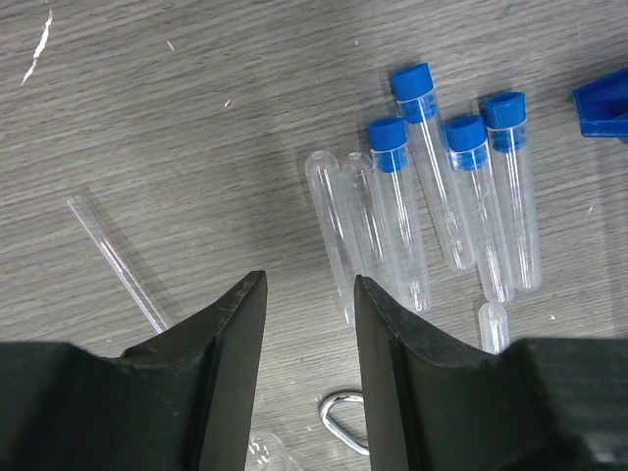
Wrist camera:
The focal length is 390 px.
From this vantage point, how far off is pixel (51, 263) (millimetres)? Tell me briefly. 155 mm.
Where along the depth axis is pixel (35, 132), counting from the camera (millimetres)? Tell me briefly. It's 133 mm away.
Straight-line distance, pixel (35, 132) to pixel (51, 263) (millimetres)? Tell me briefly. Looks like 53 mm.
How far away from the viewer does pixel (105, 227) sit (millimetres)? Tell me briefly. Looks like 150 mm.
